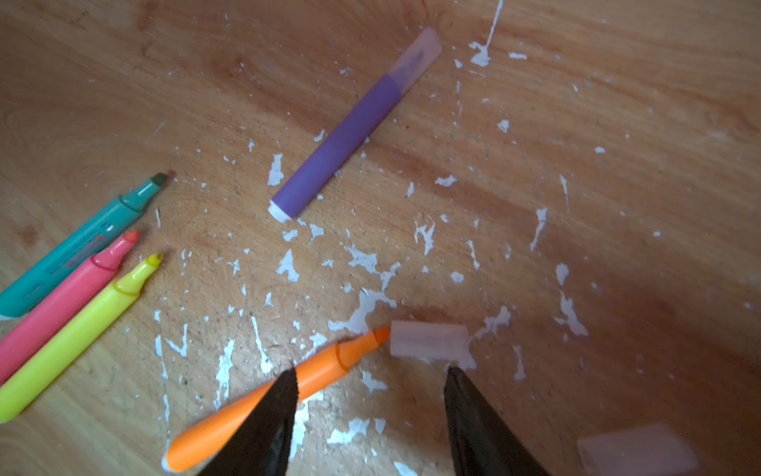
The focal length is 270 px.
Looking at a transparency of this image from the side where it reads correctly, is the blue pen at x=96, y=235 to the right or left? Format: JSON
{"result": "left"}
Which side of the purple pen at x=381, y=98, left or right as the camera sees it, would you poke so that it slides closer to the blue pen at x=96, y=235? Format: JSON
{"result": "right"}
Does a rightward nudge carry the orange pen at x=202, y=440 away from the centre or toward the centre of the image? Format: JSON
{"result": "toward the centre"}
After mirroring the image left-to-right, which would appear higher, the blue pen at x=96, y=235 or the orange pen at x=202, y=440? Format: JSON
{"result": "the blue pen"}
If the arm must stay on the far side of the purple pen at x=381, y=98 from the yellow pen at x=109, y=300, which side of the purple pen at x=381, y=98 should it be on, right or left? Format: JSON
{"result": "right"}
